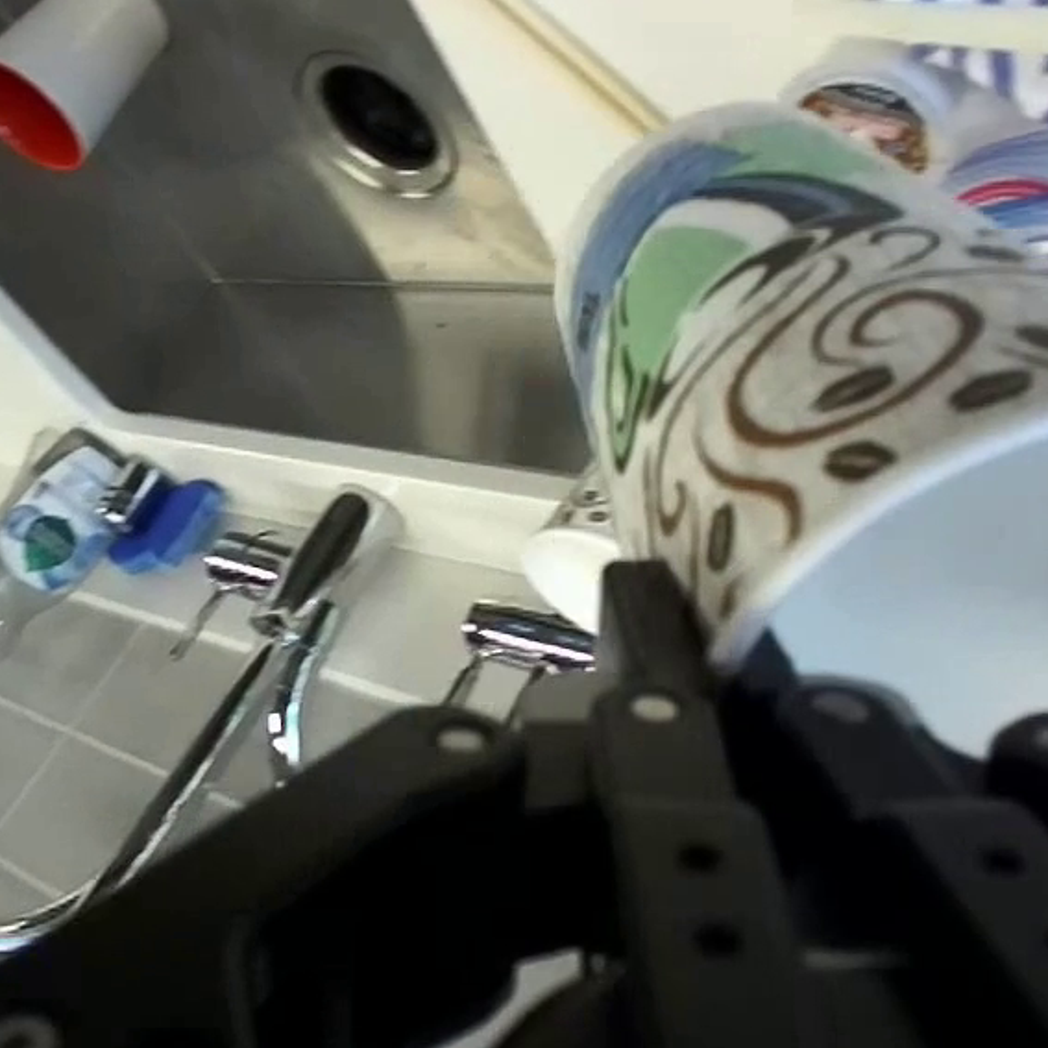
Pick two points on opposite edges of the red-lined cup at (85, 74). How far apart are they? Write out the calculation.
True size ~ 8.1 cm
Edges: (24, 13), (119, 108)
Size in pixels = sqrt((119 - 24)**2 + (108 - 13)**2) = 134 px
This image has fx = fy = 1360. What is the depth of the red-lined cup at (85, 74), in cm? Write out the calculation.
Distance = focal length * true size / size in pixels = 1360 * 8.1 / 134 = 82.2 cm
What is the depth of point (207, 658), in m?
0.988
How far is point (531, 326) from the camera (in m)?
0.925
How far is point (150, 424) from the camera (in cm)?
107.0
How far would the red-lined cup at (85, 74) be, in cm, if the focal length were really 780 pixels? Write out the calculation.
Distance = focal length * true size / size in pixels = 780 * 8.1 / 134 = 47.1 cm
